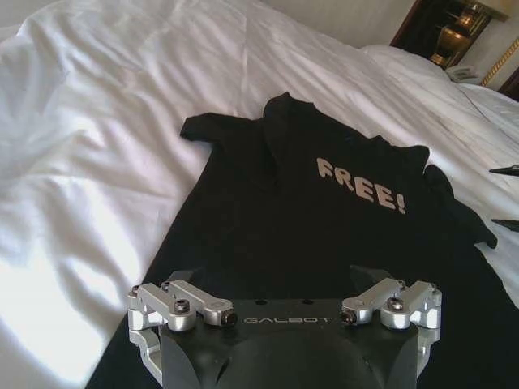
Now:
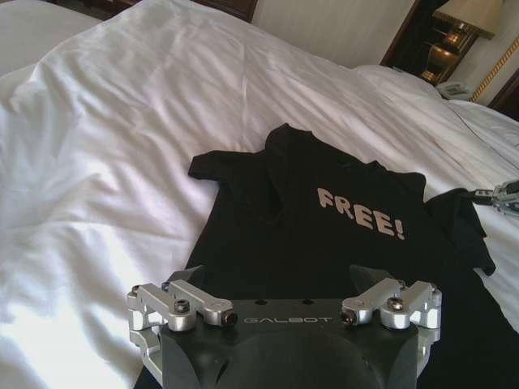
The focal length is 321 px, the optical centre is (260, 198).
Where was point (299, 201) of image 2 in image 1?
[297, 169]
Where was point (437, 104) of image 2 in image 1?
[445, 86]
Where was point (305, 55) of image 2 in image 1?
[310, 31]
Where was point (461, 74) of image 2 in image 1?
[472, 57]
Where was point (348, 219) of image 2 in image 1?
[347, 190]
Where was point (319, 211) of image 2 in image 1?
[317, 180]
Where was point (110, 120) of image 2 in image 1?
[100, 79]
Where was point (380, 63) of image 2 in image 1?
[389, 44]
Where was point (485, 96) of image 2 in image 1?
[496, 80]
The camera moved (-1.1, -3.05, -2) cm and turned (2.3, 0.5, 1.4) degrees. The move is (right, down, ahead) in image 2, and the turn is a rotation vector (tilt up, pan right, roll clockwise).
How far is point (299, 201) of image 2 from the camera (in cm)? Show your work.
Match in image 1: (297, 169)
Lens distortion: small
Without the rotation = (297, 169) rotated by (-2.3, -0.5, -1.4) degrees = (294, 181)
Parallax in y = 181 - 201 = -20 px
Pixels from centre = 181 - 198 = -17 px
Depth = (focal length * move down - pixels from centre * move ahead) / parallax = (321 * (-3.05) - (-17) * (-2)) / (-20) = (-979.05 - 34) / (-20) = -1013.05 / (-20) = 50.7 cm
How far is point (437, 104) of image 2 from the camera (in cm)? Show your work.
Match in image 1: (445, 86)
Lens distortion: small
Without the rotation = (445, 86) rotated by (-2.3, -0.5, -1.4) degrees = (436, 96)
Parallax in y = 96 - 104 = -8 px, too small to triangulate
Depth by eye: about 125.6 cm
